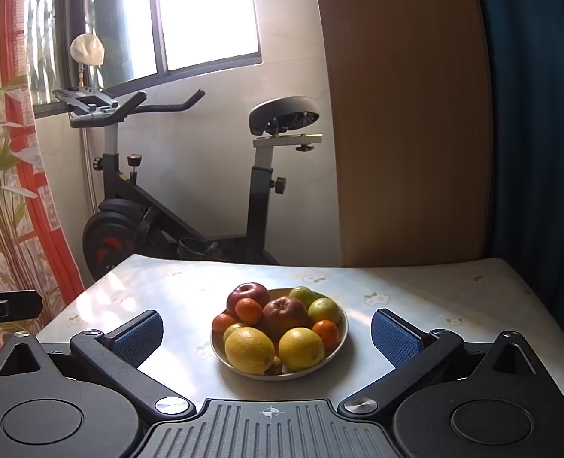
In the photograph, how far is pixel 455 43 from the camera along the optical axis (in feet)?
1.468

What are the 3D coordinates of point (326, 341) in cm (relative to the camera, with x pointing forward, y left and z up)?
(39.6, -5.9, -14.5)

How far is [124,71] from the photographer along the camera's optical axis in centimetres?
132.3

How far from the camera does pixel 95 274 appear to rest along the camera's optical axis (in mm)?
1233

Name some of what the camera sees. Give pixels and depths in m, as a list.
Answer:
- shallow plate (335,347): 0.397 m
- flowered table (432,301): 0.481 m
- wooden panel (402,108): 0.518 m

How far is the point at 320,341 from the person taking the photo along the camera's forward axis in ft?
1.224

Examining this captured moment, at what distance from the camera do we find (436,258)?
0.614m

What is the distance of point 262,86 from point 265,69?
6.8cm

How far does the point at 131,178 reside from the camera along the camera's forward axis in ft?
3.459

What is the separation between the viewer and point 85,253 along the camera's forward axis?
47.25 inches

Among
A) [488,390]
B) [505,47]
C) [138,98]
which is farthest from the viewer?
[138,98]

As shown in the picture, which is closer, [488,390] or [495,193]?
[488,390]

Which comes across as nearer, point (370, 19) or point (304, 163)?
point (370, 19)

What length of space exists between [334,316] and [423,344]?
14.02 inches

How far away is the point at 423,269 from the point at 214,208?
96.4 cm

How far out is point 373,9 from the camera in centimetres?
45.4

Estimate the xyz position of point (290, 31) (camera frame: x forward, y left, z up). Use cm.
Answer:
(102.1, -3.8, 72.8)

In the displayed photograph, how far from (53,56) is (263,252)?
149.0 centimetres
